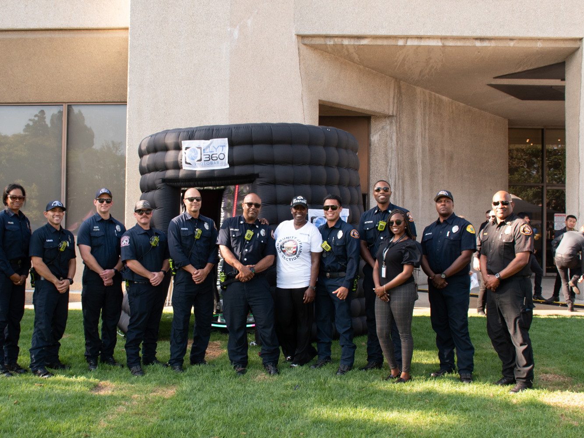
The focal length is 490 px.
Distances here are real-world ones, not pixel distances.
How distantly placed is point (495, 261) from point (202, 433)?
112 inches

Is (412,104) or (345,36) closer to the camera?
(345,36)

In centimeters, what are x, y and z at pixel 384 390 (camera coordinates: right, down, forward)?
(79, 147, 423)

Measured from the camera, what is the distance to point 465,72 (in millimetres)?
11584

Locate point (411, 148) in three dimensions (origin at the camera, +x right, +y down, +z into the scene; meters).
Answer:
(3.02, -1.78, 12.56)

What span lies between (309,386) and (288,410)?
1.95ft

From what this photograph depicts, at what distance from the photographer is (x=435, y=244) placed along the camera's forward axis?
4.77 metres

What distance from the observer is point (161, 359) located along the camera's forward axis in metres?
5.26

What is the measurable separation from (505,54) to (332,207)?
7.61m

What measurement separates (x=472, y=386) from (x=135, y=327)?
3.16 m

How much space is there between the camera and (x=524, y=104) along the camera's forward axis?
1451 centimetres

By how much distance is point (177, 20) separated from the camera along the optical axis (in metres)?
9.12

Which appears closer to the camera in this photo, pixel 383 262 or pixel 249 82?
pixel 383 262

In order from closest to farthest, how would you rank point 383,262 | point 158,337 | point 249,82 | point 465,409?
1. point 465,409
2. point 383,262
3. point 158,337
4. point 249,82

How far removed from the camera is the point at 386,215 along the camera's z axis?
16.8 feet

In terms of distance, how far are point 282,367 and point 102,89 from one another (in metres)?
8.69

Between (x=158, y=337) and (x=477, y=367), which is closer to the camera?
(x=477, y=367)

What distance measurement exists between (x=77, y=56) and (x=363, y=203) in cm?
755

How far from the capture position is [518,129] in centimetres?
1725

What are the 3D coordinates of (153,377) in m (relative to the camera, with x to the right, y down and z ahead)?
(-1.28, 1.47, 4.52)

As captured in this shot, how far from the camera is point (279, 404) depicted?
3840 millimetres

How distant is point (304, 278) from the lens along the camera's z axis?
195 inches

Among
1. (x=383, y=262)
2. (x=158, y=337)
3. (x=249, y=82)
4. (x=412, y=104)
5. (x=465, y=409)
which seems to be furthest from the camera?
(x=412, y=104)
